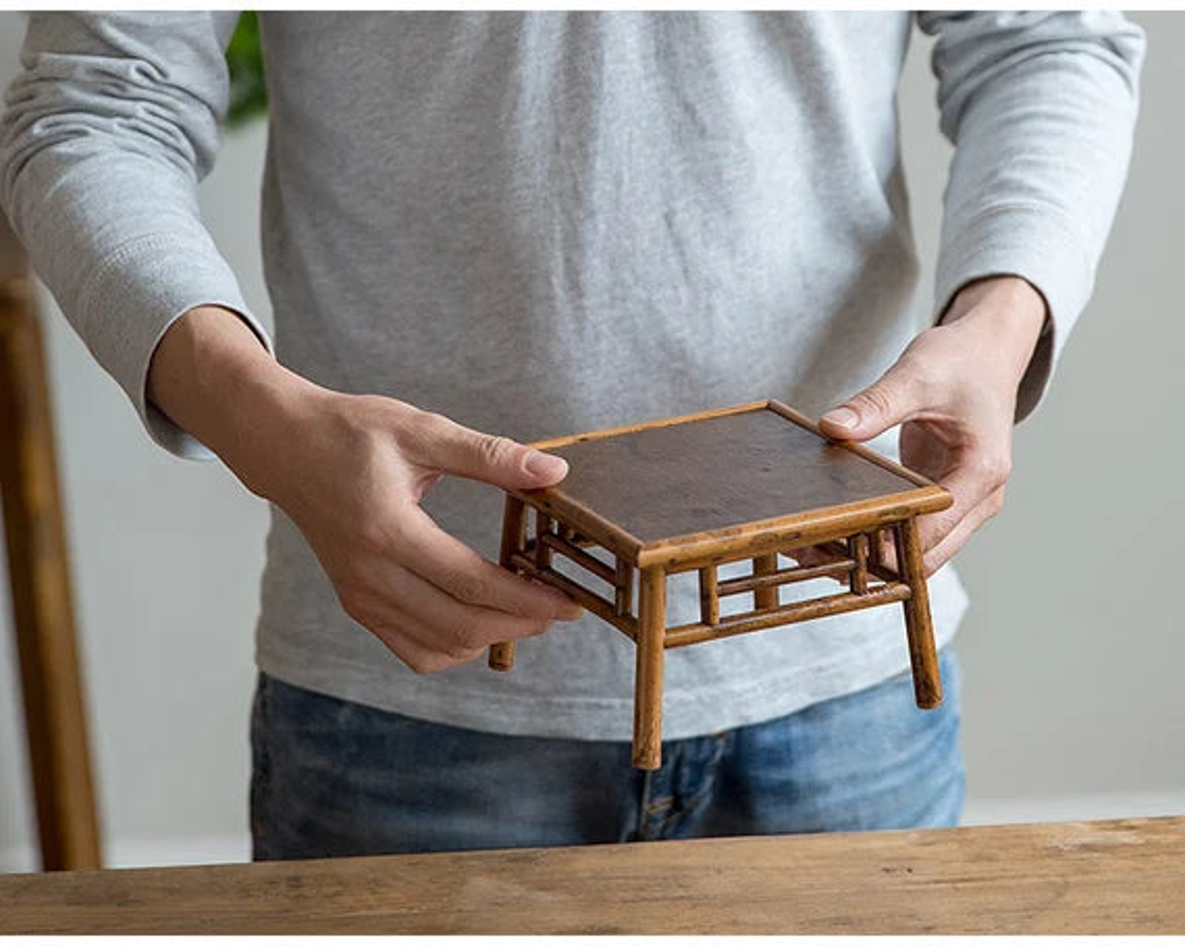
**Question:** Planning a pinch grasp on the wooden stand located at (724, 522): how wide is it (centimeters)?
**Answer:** Maybe 15.1 cm.

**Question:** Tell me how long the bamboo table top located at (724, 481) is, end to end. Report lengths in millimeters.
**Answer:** Around 175 mm long.

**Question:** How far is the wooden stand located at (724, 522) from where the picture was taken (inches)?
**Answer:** Looks like 42.4 in.

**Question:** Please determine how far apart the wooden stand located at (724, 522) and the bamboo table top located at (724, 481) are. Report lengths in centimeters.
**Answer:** Looks like 4.3 cm.

